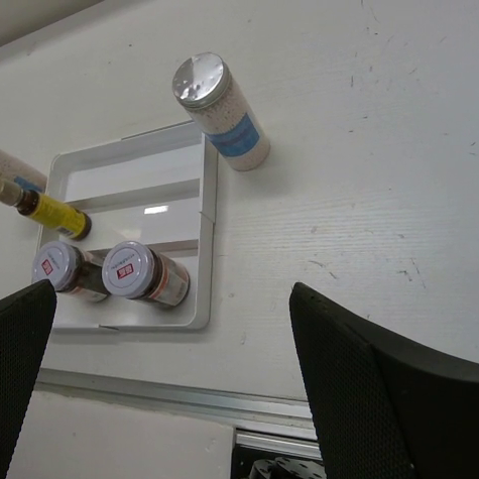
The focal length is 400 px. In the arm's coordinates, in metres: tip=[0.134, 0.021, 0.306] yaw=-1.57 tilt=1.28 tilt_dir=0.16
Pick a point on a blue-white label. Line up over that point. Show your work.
Blue-white label: pixel (233, 143)
Going straight down, the gripper lands at: (320, 354)
Error right in the image ≈ -0.060 m
Error up in the image ≈ 0.229 m
Image right, in the arm's axes = (cos(yaw), sin(yaw)) = (cos(-1.57), sin(-1.57)) = (0.001, -1.000)
Image up, in the arm's axes = (-sin(yaw), cos(yaw)) = (1.000, 0.001)
Move = error right × image right + error up × image up = -0.060 × (0.001, -1.000) + 0.229 × (1.000, 0.001) = (0.229, 0.060) m
Target = tip + move = (0.134, 0.021) + (0.229, 0.060) = (0.363, 0.081) m
Distance to move = √(0.229² + 0.060²) = 0.237 m
Already lined up (within 0.02 m)? 0.237 ≥ 0.02, so no
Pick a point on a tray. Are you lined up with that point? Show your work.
Tray: pixel (145, 187)
Going straight down, the gripper lands at: (320, 354)
Error right in the image ≈ -0.217 m
Error up in the image ≈ 0.240 m
Image right, in the arm's axes = (cos(yaw), sin(yaw)) = (cos(-1.57), sin(-1.57)) = (0.001, -1.000)
Image up, in the arm's axes = (-sin(yaw), cos(yaw)) = (1.000, 0.001)
Move = error right × image right + error up × image up = -0.217 × (0.001, -1.000) + 0.240 × (1.000, 0.001) = (0.240, 0.217) m
Target = tip + move = (0.134, 0.021) + (0.240, 0.217) = (0.374, 0.238) m
Distance to move = √(0.240² + 0.217²) = 0.324 m
Lined up (within 0.02 m)? 0.324 ≥ 0.02, so no
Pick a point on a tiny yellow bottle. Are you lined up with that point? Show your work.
Tiny yellow bottle: pixel (42, 209)
Going straight down, the gripper lands at: (320, 354)
Error right in the image ≈ -0.315 m
Error up in the image ≈ 0.187 m
Image right, in the arm's axes = (cos(yaw), sin(yaw)) = (cos(-1.57), sin(-1.57)) = (0.001, -1.000)
Image up, in the arm's axes = (-sin(yaw), cos(yaw)) = (1.000, 0.001)
Move = error right × image right + error up × image up = -0.315 × (0.001, -1.000) + 0.187 × (1.000, 0.001) = (0.187, 0.315) m
Target = tip + move = (0.134, 0.021) + (0.187, 0.315) = (0.321, 0.336) m
Distance to move = √(0.187² + 0.315²) = 0.366 m
Lined up (within 0.02 m)? 0.366 ≥ 0.02, so no
